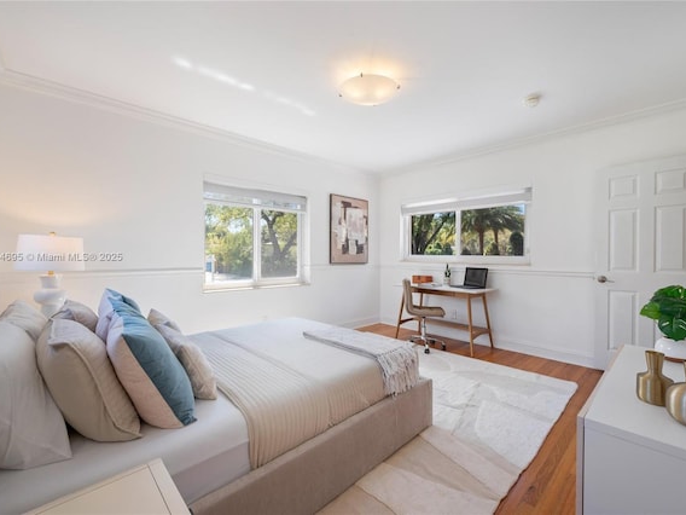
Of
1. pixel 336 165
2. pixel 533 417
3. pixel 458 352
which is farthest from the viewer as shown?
pixel 336 165

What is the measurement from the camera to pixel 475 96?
2.61 meters

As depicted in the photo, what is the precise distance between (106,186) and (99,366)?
242cm

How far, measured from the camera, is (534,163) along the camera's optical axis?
357 cm

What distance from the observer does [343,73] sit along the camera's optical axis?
2.31 m

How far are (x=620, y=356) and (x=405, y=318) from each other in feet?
11.2

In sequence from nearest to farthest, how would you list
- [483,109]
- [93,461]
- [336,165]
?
[93,461] → [483,109] → [336,165]

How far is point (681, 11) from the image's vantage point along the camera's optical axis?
1667 mm

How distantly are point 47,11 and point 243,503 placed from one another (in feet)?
8.69

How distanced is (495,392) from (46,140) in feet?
13.7

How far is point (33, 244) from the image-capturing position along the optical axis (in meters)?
2.27

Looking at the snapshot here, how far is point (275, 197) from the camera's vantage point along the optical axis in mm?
4095

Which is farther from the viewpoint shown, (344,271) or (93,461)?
(344,271)

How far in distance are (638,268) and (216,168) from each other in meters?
4.28

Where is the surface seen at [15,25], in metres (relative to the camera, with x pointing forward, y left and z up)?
(1.94, 1.91, 1.35)

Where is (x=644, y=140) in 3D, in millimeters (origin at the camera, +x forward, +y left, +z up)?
(2901, -2822, 1091)

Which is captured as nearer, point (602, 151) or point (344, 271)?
point (602, 151)

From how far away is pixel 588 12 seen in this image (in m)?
1.70

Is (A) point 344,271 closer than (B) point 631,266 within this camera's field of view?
No

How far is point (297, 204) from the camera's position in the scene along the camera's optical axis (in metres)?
4.34

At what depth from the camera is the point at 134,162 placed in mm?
3051

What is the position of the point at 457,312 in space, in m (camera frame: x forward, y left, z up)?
(4.27, -1.54, -0.74)

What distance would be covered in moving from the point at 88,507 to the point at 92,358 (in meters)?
0.48
